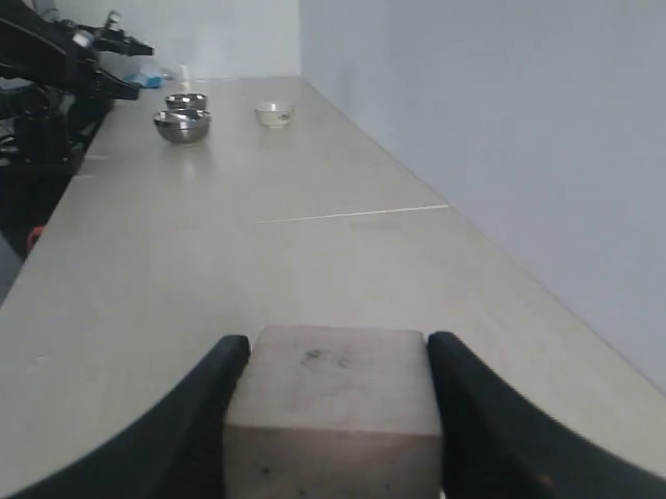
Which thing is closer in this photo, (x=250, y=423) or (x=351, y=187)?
(x=250, y=423)

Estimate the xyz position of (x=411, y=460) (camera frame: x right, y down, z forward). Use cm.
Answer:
(1.4, 4.1, 9.2)

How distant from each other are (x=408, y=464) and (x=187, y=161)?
1106mm

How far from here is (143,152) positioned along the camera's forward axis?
118.7 centimetres

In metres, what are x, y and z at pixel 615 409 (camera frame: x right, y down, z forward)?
(0.276, 0.174, 0.503)

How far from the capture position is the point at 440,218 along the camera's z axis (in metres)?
0.881

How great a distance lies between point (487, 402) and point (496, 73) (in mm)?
711

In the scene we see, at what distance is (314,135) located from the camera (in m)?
1.316

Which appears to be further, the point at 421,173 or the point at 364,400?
the point at 421,173

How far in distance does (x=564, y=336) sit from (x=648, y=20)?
342 millimetres

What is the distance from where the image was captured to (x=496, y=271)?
0.726m

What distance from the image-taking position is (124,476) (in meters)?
0.066

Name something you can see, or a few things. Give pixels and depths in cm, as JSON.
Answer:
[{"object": "smallest bare wood cube", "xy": [333, 416], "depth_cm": 9.6}]

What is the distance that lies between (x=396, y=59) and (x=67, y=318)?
0.780 m

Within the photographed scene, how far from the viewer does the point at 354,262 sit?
746 millimetres

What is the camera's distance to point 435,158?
93.7 cm

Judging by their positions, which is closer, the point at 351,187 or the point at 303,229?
the point at 303,229

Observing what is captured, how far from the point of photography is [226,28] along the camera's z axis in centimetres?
191.4
